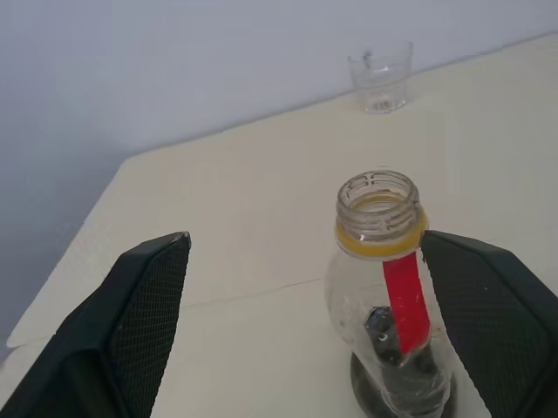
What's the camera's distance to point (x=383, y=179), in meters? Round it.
0.13 m
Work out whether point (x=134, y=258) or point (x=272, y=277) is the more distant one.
Point (x=272, y=277)
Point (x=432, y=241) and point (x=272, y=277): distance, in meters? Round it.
0.23 m
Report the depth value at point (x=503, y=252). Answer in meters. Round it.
0.07 m
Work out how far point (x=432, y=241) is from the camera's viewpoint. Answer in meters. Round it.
0.10 m
